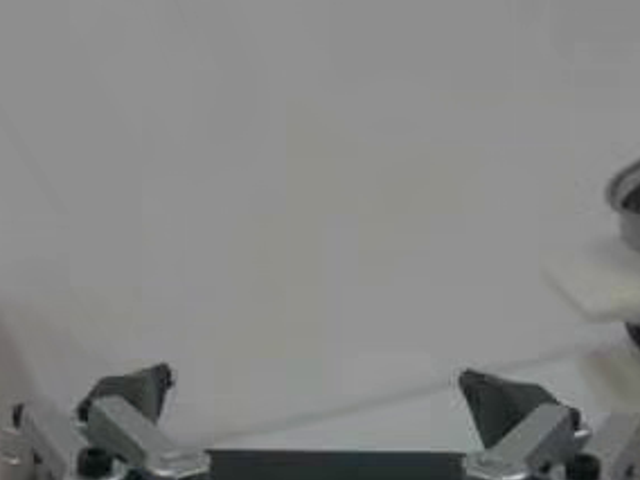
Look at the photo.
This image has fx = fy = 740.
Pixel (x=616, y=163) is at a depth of 27.0 inches.
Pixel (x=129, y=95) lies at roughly 25.9 inches from the camera.
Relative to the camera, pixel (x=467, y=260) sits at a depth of 27.5 inches.
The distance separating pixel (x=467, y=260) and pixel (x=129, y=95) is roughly 13.6 inches.
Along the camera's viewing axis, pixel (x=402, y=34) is 25.8 inches out.
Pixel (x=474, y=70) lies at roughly 26.1 inches from the camera.
